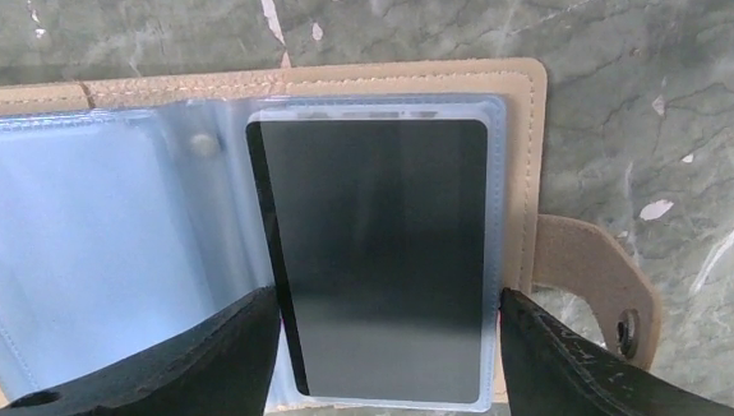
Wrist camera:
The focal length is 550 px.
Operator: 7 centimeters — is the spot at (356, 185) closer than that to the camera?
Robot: No
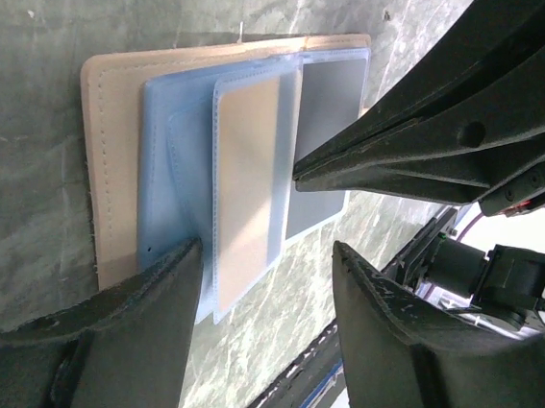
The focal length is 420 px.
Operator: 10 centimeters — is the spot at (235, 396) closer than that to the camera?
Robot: No
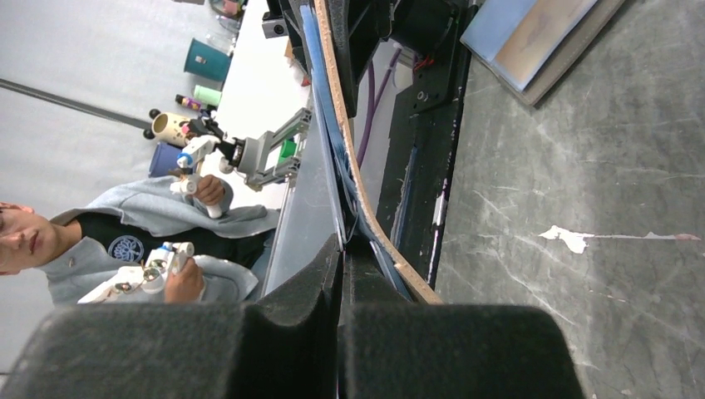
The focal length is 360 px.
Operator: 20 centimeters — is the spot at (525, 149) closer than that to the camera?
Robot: No
